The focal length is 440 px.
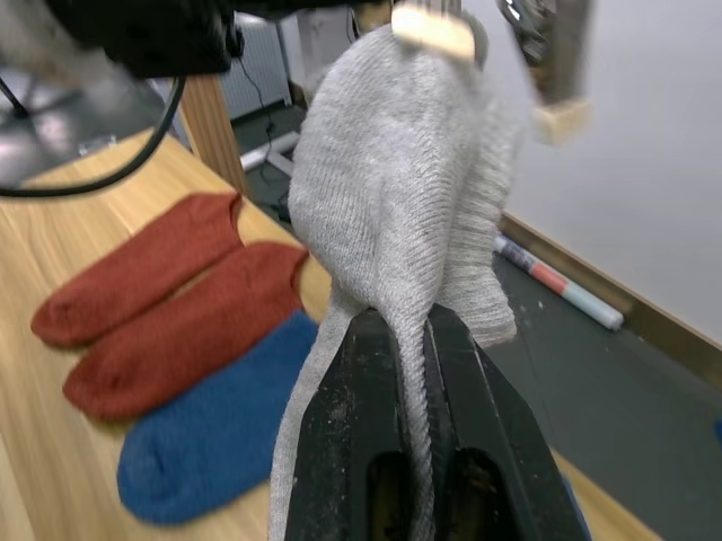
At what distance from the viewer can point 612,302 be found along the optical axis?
1.100m

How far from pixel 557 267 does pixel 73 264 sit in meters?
1.117

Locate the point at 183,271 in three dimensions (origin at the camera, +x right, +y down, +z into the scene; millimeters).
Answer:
(-145, 4, 358)

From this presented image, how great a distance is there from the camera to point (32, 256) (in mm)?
381

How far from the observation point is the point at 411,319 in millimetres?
82

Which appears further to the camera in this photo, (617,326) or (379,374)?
(617,326)

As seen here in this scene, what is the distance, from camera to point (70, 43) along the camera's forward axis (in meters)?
0.123

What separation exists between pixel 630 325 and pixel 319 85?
1212mm

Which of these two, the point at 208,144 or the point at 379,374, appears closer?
the point at 379,374

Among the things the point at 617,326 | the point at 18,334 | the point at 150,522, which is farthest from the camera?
the point at 617,326

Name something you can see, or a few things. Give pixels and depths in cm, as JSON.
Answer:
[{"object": "grey sock", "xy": [396, 192], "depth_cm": 9.4}]

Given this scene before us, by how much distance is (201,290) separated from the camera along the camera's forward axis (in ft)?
1.126

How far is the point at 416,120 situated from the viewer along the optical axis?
9.8cm

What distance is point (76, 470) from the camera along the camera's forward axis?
26.2 centimetres

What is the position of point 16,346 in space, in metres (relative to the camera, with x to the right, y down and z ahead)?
(-0.255, 0.059, 0.321)

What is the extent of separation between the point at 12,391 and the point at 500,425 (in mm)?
356

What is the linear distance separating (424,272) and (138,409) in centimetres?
26.3

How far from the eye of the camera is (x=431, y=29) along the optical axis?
0.105m
